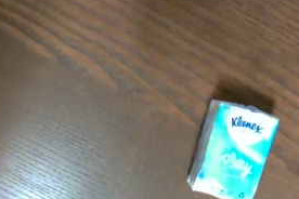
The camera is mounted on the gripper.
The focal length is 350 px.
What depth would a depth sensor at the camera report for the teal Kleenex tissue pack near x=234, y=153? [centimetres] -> 27.3 cm
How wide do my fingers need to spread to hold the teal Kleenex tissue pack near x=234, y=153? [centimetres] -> 5.5 cm
